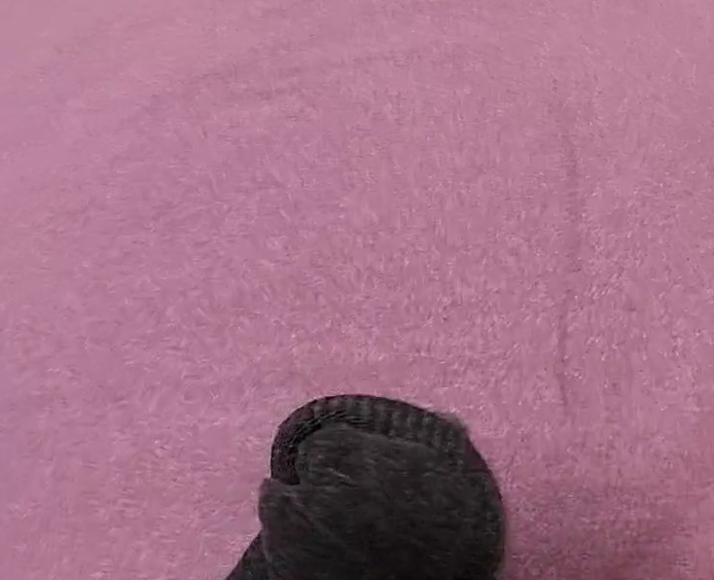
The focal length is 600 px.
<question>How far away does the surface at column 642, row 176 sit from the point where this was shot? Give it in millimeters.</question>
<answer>Roughly 173 mm.</answer>
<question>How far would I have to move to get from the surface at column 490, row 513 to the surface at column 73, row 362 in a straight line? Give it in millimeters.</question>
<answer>It's about 139 mm.</answer>
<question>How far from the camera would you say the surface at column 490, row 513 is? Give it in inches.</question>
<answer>Depth: 4.3 in.</answer>
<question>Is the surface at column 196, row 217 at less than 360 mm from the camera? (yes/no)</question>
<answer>yes</answer>
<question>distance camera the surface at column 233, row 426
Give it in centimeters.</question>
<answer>Depth: 15.6 cm.</answer>
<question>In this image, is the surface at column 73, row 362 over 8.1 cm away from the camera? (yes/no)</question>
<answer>yes</answer>
